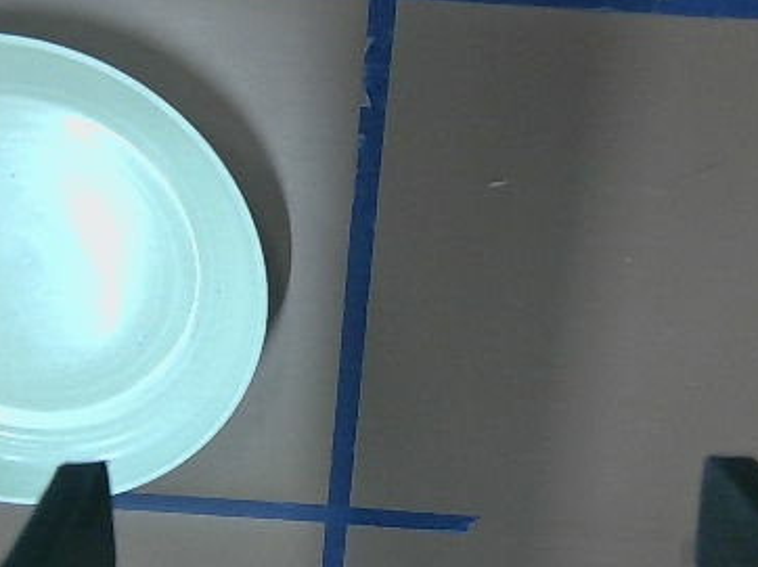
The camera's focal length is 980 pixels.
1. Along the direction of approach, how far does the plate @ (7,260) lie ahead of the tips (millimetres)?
229 millimetres from the fingertips.
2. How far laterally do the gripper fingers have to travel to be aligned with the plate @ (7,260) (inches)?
My estimate is 5.7 inches left.
